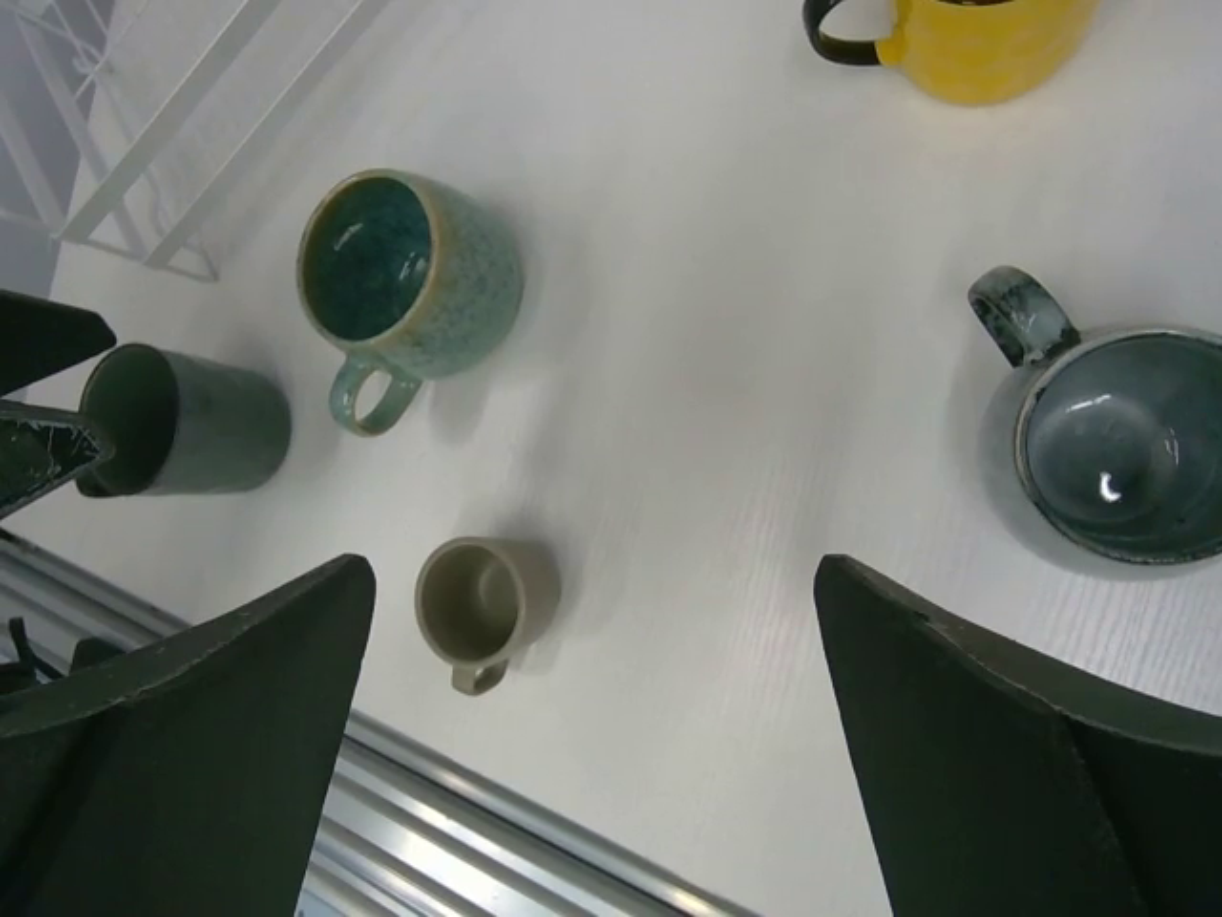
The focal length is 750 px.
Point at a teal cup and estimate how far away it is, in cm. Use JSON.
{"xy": [371, 268], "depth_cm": 43.5}
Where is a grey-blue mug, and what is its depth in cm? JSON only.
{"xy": [1104, 419], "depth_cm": 30.7}
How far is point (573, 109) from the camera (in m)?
0.430
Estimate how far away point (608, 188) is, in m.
0.419
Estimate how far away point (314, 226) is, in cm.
39.4
